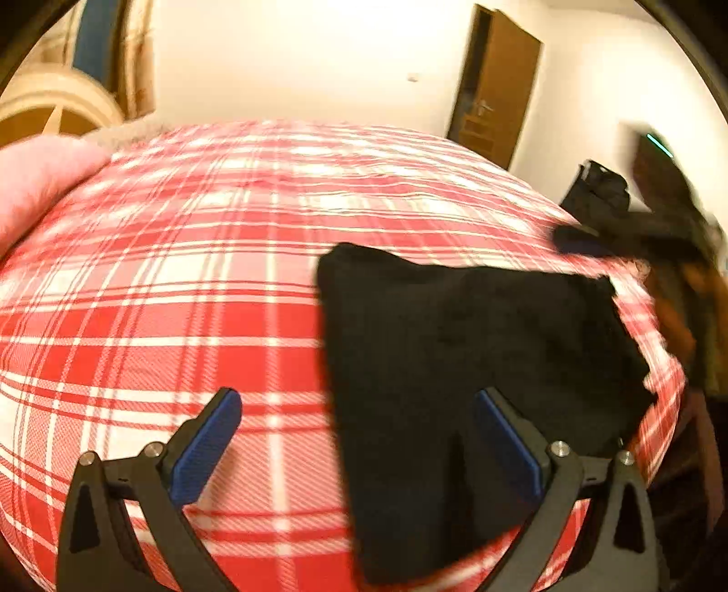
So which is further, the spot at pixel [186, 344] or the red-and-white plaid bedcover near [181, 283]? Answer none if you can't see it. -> the red-and-white plaid bedcover near [181, 283]
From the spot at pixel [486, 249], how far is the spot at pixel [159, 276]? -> 36.4 cm
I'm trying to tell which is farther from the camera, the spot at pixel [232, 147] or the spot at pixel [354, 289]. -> the spot at pixel [232, 147]
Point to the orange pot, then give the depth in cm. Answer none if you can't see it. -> none
